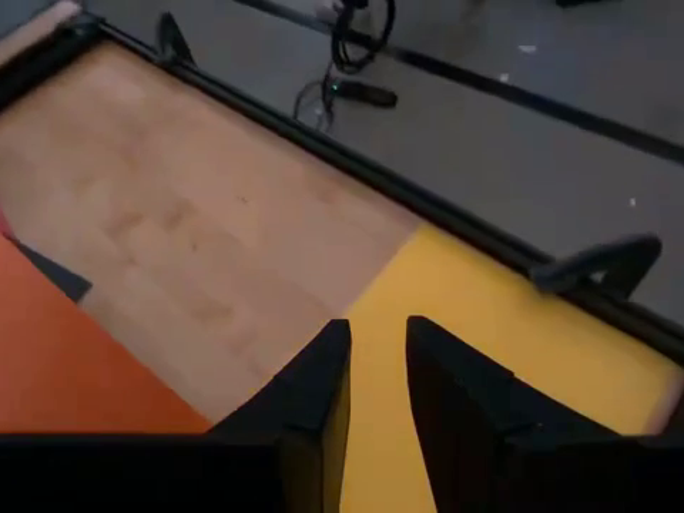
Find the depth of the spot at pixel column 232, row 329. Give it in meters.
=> It's 0.411 m away.
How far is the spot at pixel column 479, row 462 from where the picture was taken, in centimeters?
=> 6.4 cm from the camera.
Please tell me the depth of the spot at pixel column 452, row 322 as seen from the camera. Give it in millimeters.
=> Depth: 383 mm.
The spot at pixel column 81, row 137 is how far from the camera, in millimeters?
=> I'd say 583 mm.
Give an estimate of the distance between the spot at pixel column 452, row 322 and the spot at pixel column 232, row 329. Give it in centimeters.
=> Approximately 19.1 cm.
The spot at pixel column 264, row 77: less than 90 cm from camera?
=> No.
